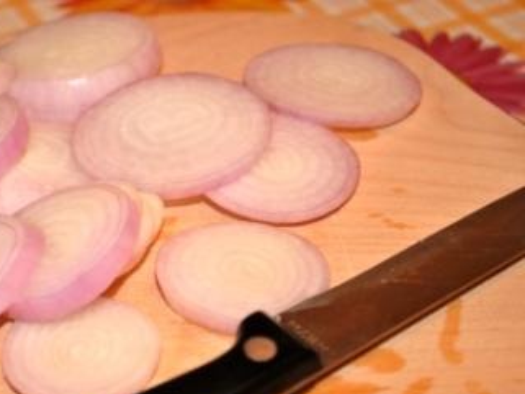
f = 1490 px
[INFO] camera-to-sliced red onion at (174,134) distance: 43 cm
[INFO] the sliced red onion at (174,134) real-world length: 6 cm
